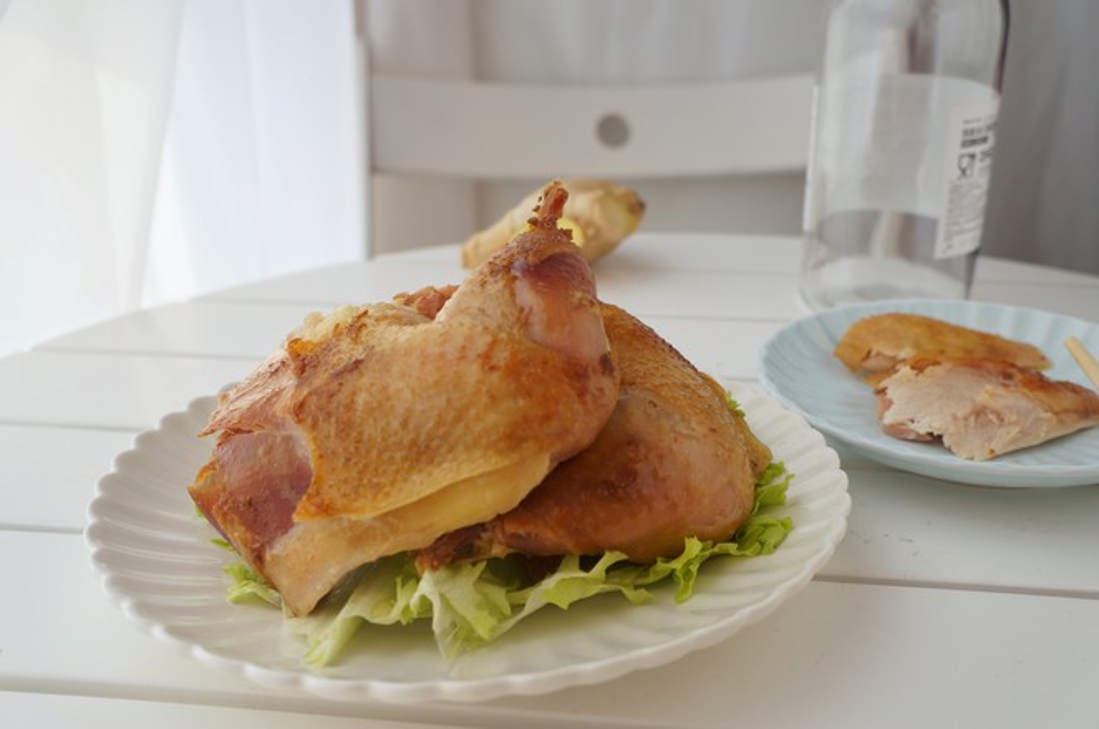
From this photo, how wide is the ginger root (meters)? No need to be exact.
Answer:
about 0.04 m
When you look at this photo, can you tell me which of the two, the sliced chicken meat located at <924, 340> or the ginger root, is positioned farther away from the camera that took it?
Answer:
the ginger root
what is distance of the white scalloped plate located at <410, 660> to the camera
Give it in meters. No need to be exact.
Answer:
about 0.45 m
